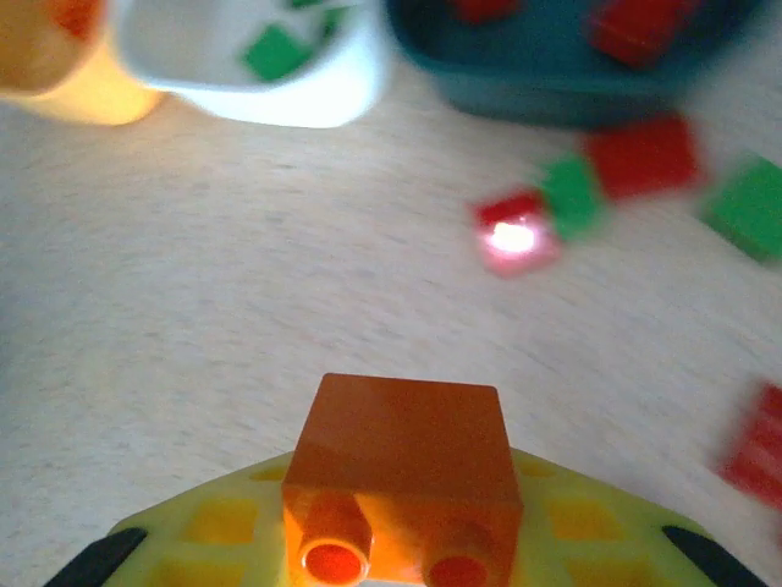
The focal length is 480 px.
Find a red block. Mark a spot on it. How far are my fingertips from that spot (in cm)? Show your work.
Where the fingertips would meet: pixel (399, 476), depth ≈ 9.3 cm
Red block: pixel (644, 158), depth ≈ 21.7 cm
Forward = object depth - fingertip depth = 21.7 - 9.3 = 12.4 cm
Right of the fingertips ≈ 11.4 cm
Down from the fingertips ≈ -9.9 cm
Straight-line distance = √(forward² + right² + down²) = √(12.4² + 11.4² + (-9.9)²) = 19.5 cm
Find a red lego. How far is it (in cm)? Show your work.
Location: (517, 239)
Edge pixels: (479, 246), (549, 221)
Size in the image = √((549 - 479)² + (246 - 221)²) = 74 px
Physical size ≈ 3.4 cm
Distance = focal length · physical size / size in the image = 480 · 3.4 / 74 = 22.1 cm
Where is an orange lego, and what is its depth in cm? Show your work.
Location: (400, 486)
Edge pixels: (284, 480), (516, 480)
Size in the image = 516 - 284 = 232 px
Physical size ≈ 3.3 cm
Distance = focal length · physical size / size in the image = 480 · 3.3 / 232 = 6.8 cm
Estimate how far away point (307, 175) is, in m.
0.296
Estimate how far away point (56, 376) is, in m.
0.339
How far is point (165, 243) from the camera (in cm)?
32.4
